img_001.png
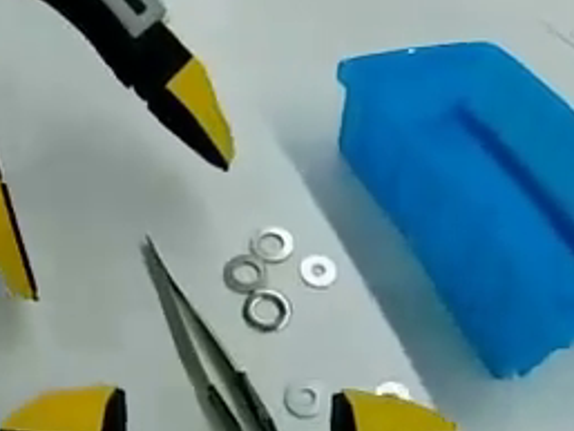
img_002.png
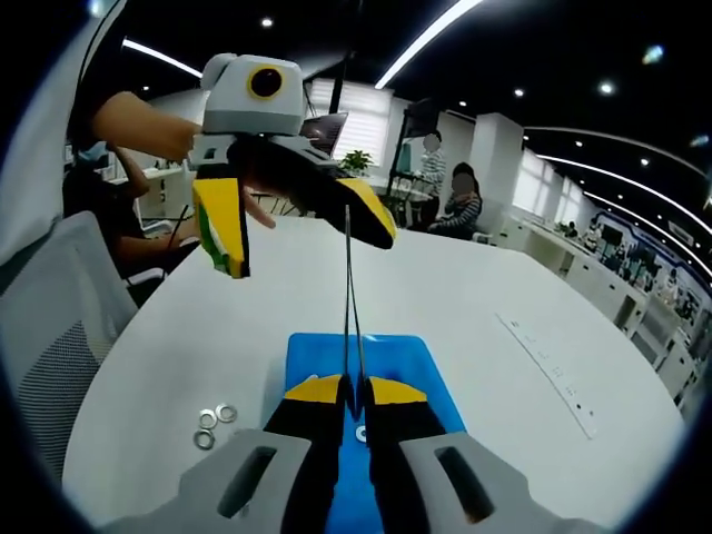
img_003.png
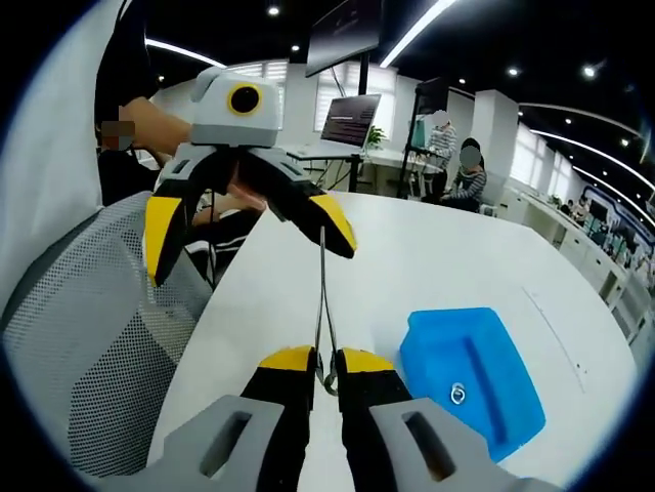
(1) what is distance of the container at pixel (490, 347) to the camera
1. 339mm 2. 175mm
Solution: 2. 175mm
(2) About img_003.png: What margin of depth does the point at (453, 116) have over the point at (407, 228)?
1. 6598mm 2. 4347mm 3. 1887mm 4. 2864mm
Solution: 4. 2864mm
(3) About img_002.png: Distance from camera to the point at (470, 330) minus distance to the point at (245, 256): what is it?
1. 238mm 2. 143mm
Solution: 1. 238mm
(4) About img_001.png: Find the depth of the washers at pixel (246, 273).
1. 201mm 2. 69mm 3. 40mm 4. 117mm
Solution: 1. 201mm
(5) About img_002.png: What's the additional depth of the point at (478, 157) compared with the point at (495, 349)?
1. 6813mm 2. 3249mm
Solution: 2. 3249mm
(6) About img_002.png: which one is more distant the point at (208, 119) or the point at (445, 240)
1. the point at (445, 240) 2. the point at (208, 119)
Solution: 1. the point at (445, 240)
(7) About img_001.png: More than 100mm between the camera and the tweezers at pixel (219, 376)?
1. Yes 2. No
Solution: 1. Yes
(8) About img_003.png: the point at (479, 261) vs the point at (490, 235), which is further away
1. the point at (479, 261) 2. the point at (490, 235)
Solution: 2. the point at (490, 235)
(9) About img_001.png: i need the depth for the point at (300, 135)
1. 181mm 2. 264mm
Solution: 2. 264mm
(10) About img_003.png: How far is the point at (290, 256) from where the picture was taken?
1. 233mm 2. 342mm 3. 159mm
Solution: 2. 342mm
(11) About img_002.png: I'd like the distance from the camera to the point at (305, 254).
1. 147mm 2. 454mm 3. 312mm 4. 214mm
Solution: 2. 454mm
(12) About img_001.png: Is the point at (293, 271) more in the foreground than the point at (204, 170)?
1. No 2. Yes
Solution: 2. Yes
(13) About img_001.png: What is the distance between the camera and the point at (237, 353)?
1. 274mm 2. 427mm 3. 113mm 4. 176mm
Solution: 4. 176mm
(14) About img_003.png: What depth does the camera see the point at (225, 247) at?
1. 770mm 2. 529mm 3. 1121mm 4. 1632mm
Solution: 1. 770mm
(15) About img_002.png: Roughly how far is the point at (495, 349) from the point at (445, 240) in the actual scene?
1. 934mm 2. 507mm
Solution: 2. 507mm
